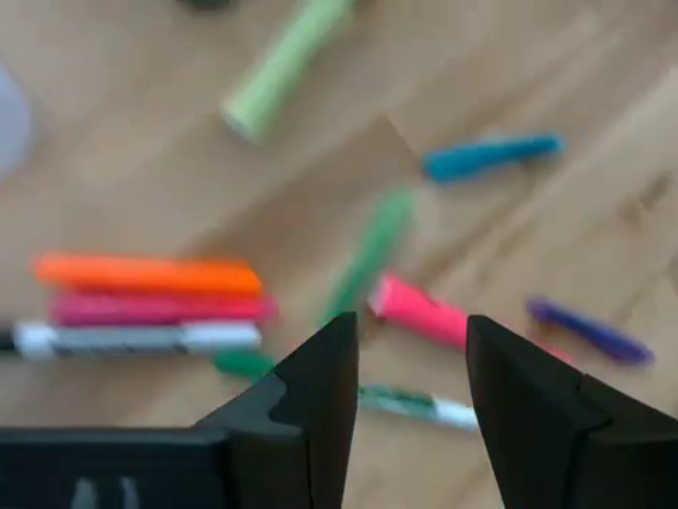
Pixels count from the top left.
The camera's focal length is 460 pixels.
In image coordinates where y increases downward, which object has the smaller y value: the green marker at (252,110) or the pink marker at (82,308)?
1: the green marker 2: the pink marker
1
When the green marker at (252,110) is pulled away from the pink marker at (82,308), which side of the green marker at (252,110) goes first, left or right?
1: right 2: left
1
Suppose the image is cut down the middle and the two halves trade places. Would the pink marker at (82,308) then sit in the left-hand half?
1: no 2: yes
1
The arm must reach the green marker at (252,110), starting from the orange marker at (98,273); which direction across the image is that, left or right?
1: right 2: left
1
Interpolating halfway from the orange marker at (98,273) toward the purple marker at (606,338), is the new point to the right or left of where you started?
1: right 2: left
1
